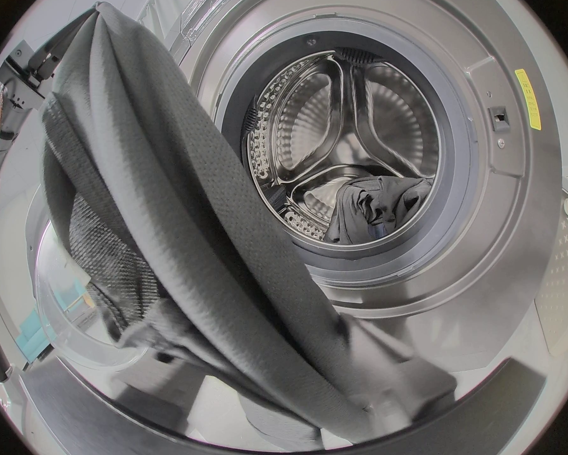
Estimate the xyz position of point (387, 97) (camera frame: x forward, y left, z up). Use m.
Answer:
(0.285, -0.246, 0.307)

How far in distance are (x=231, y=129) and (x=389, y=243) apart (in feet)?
0.941

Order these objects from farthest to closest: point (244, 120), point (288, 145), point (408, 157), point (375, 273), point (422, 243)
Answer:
1. point (288, 145)
2. point (408, 157)
3. point (244, 120)
4. point (375, 273)
5. point (422, 243)

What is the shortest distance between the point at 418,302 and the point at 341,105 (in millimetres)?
431

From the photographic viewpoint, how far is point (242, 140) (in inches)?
10.00

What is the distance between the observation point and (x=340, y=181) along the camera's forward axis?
43.8 cm

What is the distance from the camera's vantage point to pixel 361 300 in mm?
214

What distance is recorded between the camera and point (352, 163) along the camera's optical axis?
0.394 metres

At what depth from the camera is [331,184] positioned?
45.9 centimetres

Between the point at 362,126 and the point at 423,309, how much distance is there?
15.30 inches

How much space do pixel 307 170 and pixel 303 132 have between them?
0.114 m

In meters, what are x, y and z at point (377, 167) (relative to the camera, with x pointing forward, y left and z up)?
(0.364, -0.234, 0.150)

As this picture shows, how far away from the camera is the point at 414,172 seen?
0.330 meters

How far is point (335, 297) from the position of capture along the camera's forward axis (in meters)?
0.240

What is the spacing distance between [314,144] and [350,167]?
0.118 meters

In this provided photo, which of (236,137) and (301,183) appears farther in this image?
(301,183)

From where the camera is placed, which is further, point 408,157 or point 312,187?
point 312,187

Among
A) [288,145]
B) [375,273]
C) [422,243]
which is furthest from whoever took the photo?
[288,145]

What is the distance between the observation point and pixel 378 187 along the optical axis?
0.285m

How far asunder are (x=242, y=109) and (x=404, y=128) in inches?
14.27

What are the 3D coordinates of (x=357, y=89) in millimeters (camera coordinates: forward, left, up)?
(301, -177, 329)

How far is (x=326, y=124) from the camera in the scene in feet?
1.235

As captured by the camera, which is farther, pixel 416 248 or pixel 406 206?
pixel 406 206
